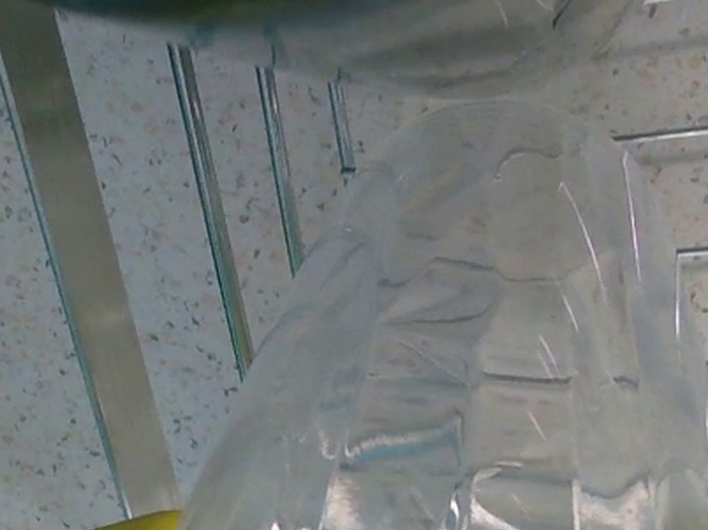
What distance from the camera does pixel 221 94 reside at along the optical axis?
209 mm

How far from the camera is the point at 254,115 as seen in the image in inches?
8.19

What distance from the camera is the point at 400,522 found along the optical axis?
0.082m

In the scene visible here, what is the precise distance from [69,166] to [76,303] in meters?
0.046

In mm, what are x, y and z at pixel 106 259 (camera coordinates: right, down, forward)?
(-80, -1, 235)

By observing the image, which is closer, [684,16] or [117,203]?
[684,16]

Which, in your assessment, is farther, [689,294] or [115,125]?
[115,125]

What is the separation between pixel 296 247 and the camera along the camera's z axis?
8.45 inches

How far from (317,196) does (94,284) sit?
86mm

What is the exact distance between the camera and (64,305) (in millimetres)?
244

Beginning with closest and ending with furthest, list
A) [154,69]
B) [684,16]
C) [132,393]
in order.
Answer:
[684,16] < [154,69] < [132,393]

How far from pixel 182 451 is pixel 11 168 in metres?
0.110

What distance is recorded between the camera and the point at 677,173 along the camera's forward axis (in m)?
0.178

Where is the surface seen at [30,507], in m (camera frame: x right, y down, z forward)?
(-0.124, 0.094, 0.273)

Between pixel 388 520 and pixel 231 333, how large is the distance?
6.04 inches

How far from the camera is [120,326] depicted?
240 mm

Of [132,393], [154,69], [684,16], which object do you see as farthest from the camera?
[132,393]

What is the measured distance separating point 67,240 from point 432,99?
0.130m

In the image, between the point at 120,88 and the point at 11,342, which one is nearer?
the point at 120,88

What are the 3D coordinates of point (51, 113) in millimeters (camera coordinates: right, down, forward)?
(-94, -47, 227)

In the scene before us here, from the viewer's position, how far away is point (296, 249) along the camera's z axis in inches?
8.45

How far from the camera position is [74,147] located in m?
0.227
